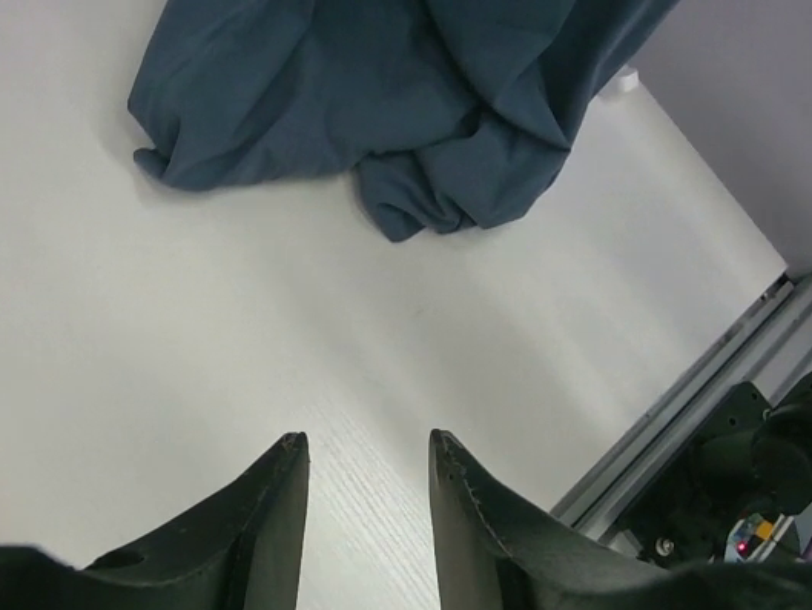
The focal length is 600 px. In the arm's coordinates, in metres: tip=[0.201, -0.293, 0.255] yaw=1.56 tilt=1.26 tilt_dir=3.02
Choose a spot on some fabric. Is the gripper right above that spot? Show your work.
Fabric: at (452, 100)
Going straight down, the gripper lands at: (241, 537)
Error right in the image ≈ 0.122 m
Error up in the image ≈ 0.309 m
Image right, in the arm's axes = (cos(yaw), sin(yaw)) = (cos(1.56), sin(1.56)) = (0.011, 1.000)
Image up, in the arm's axes = (-sin(yaw), cos(yaw)) = (-1.000, 0.011)
Move = error right · image right + error up · image up = 0.122 · (0.011, 1.000) + 0.309 · (-1.000, 0.011) = (-0.308, 0.125) m
Goal = tip + move = (0.201, -0.293) + (-0.308, 0.125) = (-0.107, -0.168) m
Distance to move = √((-0.308)² + 0.125²) = 0.332 m
Lined up (within 0.02 m)? 0.332 ≥ 0.02, so no
